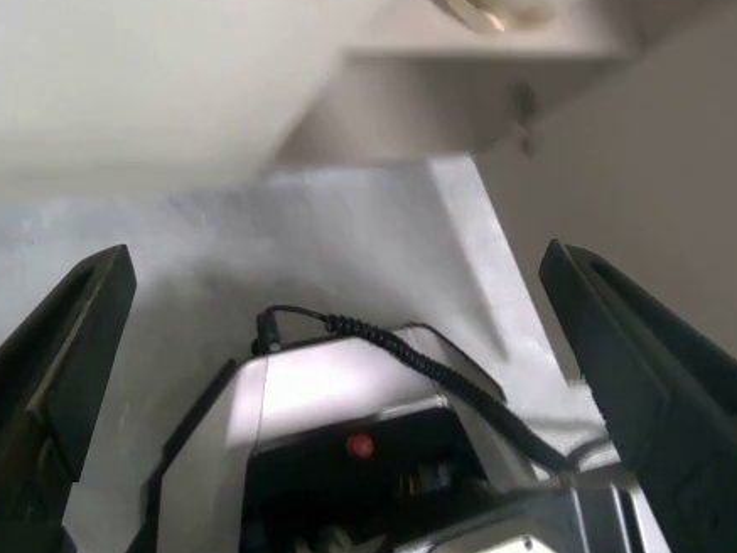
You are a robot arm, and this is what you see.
1. nearer the camera? the surface at [476, 402] or the surface at [41, 128]
(A) the surface at [476, 402] (B) the surface at [41, 128]
(B)
2. The surface at [729, 167] vs the surface at [258, 285], which is nearer the lens?
(A) the surface at [729, 167] (B) the surface at [258, 285]
(A)
3. Give me the range from the camera to the surface at [376, 464].
(A) 0.365 metres (B) 0.622 metres
(B)
